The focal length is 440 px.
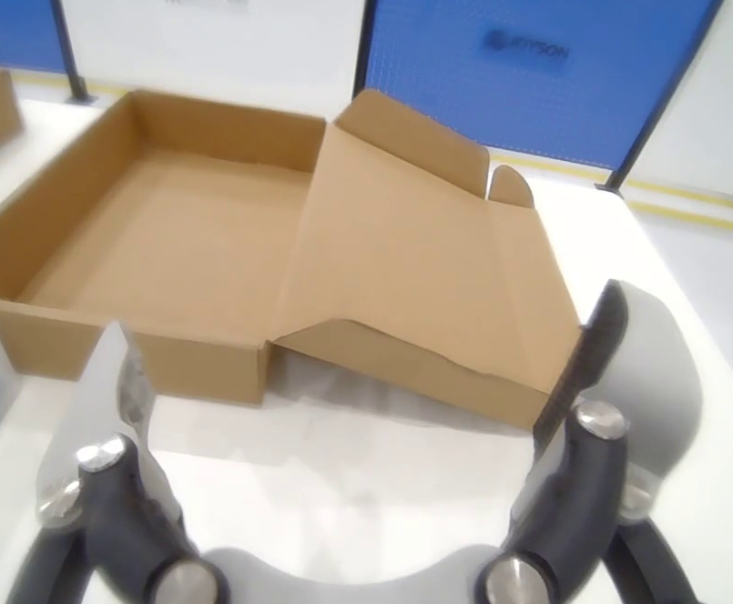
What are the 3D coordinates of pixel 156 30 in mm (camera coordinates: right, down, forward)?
(-1028, -1322, 2081)

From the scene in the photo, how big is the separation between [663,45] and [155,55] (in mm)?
2487

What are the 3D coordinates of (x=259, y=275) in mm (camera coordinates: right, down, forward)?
(-95, -23, 387)

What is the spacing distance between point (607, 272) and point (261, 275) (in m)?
0.368

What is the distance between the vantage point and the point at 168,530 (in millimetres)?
70

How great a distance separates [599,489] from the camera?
0.071 metres

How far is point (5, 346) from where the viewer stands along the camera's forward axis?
0.878 feet

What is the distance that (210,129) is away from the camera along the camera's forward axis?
490 millimetres

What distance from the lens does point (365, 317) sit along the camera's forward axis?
30.2cm

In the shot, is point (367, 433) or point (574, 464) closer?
point (574, 464)

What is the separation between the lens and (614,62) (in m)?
2.068

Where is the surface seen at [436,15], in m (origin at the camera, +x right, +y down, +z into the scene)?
(0.316, -1.301, 1.962)

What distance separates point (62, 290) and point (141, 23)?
2337 mm

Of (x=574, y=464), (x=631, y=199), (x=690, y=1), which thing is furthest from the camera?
(x=631, y=199)

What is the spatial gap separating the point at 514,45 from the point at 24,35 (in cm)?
246.1

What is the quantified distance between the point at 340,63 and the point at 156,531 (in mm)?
2395

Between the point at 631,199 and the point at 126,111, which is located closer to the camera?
the point at 126,111

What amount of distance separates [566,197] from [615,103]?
2.113 meters

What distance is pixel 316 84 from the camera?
2216 mm

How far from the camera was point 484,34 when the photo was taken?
78.92 inches

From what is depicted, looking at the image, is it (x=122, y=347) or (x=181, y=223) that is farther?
(x=181, y=223)

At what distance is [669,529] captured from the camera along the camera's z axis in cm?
28.1

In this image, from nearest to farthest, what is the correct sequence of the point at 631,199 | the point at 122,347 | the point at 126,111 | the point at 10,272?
the point at 122,347 → the point at 10,272 → the point at 126,111 → the point at 631,199
